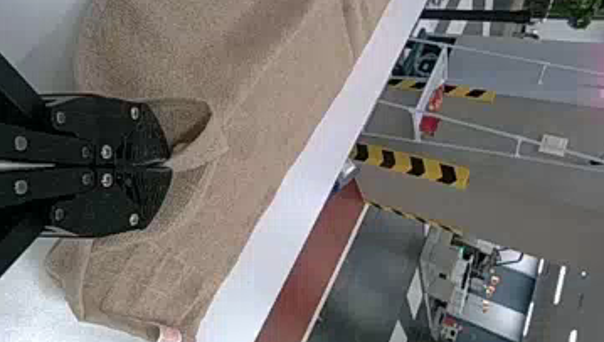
1. The pale tag @ x=169, y=336 and the point at x=300, y=288: distance?
[A] 8 ft [B] 15 ft
[A]
2. distance camera the pale tag @ x=169, y=336
Roughly is fine.
1 ft
3. Camera distance of the point at x=598, y=76?
[A] 16 ft [B] 4 ft [C] 7 ft [D] 10 ft
[C]
4. What distance separates the point at x=355, y=206 from the camera?
[A] 10 ft [B] 4 ft [C] 17 ft [D] 6 ft
[A]
5. For this photo, is the point at x=116, y=295 or the point at x=544, y=49 closer to the camera?
[A] the point at x=544, y=49 [B] the point at x=116, y=295
[B]
